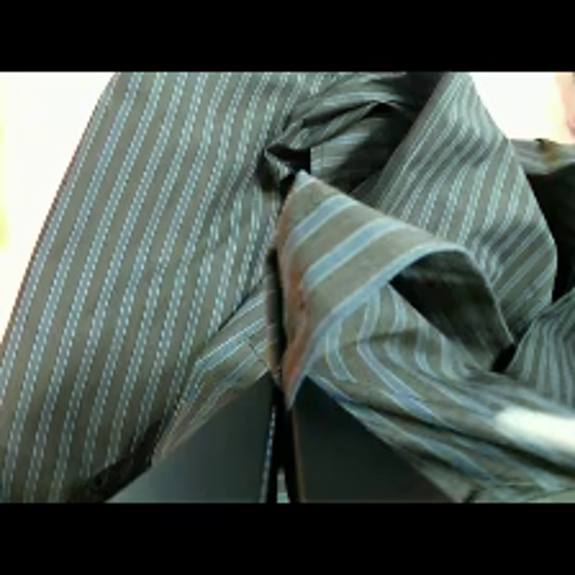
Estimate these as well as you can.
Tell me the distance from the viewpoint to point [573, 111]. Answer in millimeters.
462 mm.
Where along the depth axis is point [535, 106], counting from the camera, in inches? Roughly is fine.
It's 17 in away.
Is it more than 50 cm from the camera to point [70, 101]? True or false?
False
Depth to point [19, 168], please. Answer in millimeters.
Roughly 271 mm.
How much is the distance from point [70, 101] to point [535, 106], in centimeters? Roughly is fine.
It comes to 33 cm.
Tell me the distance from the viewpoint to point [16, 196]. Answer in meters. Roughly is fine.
Somewhere near 0.27 m.
